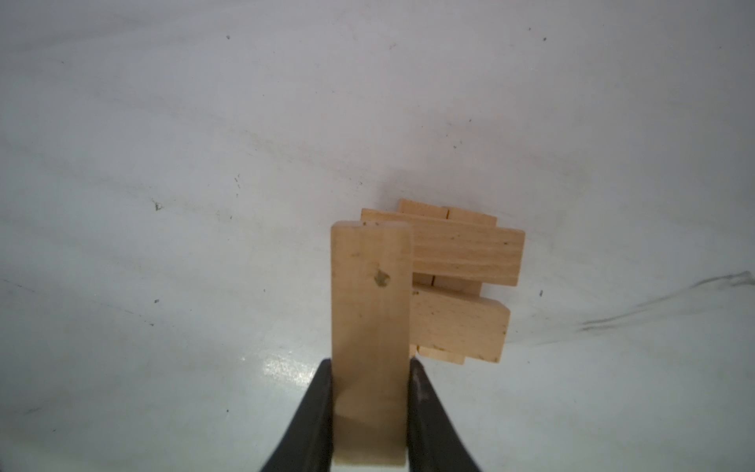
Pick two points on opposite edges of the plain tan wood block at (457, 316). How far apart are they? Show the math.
True span: about 2.6 cm
Opposite edges: (450, 351), (463, 294)
Apparent span = sqrt((463 - 450)^2 + (351 - 294)^2) = 58 px
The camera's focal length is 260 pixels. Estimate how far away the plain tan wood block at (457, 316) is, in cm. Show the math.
Distance = focal length * true span / apparent span = 260 * 2.6 / 58 = 11.7 cm
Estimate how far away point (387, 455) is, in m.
0.084
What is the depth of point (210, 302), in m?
0.156
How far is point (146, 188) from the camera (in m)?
0.152
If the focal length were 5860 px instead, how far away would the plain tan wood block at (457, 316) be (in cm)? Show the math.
Distance = focal length * true span / apparent span = 5860 * 2.6 / 58 = 262.7 cm
